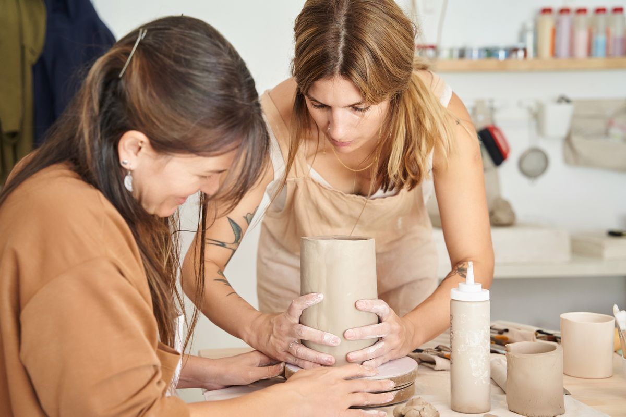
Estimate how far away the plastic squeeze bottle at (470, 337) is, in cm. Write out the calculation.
Endpoints: (470, 261), (470, 413)
Real span ~ 23.8 cm
Apparent span = 413 - 261 = 152 px
Focal length ~ 670 px
Distance = focal length * real span / apparent span = 670 * 23.8 / 152 = 104.9 cm
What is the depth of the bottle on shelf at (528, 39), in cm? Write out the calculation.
Endpoints: (527, 21), (527, 58)
Real span ~ 17.1 cm
Apparent span = 58 - 21 = 37 px
Distance = focal length * real span / apparent span = 670 * 17.1 / 37 = 309.6 cm
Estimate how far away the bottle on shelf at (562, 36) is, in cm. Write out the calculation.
Endpoints: (564, 7), (562, 58)
Real span ~ 23.3 cm
Apparent span = sqrt((564 - 562)**2 + (58 - 7)**2) = 51 px
Distance = focal length * real span / apparent span = 670 * 23.3 / 51 = 306.1 cm
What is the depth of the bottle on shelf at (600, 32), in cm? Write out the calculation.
Endpoints: (600, 7), (598, 57)
Real span ~ 23.4 cm
Apparent span = sqrt((600 - 598)**2 + (57 - 7)**2) = 50 px
Distance = focal length * real span / apparent span = 670 * 23.4 / 50 = 313.6 cm
